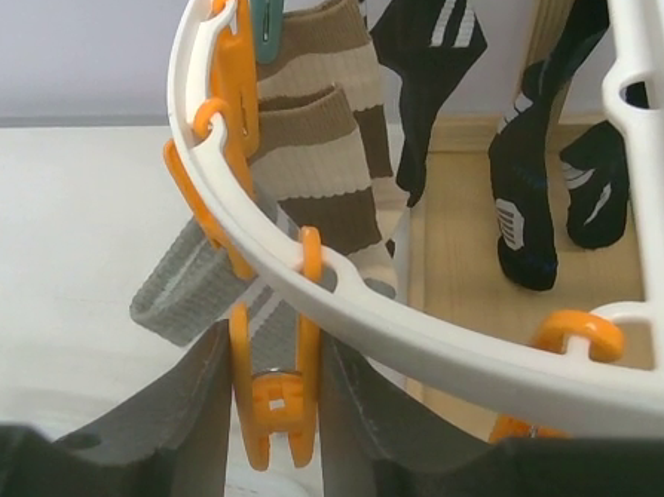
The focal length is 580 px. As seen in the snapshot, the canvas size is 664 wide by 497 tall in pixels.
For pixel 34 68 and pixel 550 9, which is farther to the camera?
pixel 34 68

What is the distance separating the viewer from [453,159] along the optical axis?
66.8 centimetres

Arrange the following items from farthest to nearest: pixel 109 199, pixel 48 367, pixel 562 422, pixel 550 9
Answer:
1. pixel 109 199
2. pixel 48 367
3. pixel 550 9
4. pixel 562 422

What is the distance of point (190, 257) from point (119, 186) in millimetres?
553

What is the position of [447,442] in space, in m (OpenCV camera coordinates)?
(0.015, 0.025, 0.075)

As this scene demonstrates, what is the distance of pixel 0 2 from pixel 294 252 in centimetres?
68.5

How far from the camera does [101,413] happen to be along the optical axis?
1.805 feet

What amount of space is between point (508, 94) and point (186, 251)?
563 mm

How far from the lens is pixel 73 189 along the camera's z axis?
0.706 meters

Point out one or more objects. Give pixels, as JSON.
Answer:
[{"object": "orange clip", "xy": [277, 426]}, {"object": "hanger", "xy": [425, 334]}]

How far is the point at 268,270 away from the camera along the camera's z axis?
0.415 ft

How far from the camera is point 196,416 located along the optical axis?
0.276 feet

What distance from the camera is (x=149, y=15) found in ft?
2.078

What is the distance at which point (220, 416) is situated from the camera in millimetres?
109

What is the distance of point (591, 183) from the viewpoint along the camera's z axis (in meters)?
0.540

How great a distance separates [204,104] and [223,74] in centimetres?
3.8

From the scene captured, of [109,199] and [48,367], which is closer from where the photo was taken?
[48,367]

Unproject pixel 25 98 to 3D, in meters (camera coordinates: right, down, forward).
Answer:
(-0.416, -0.204, 0.755)
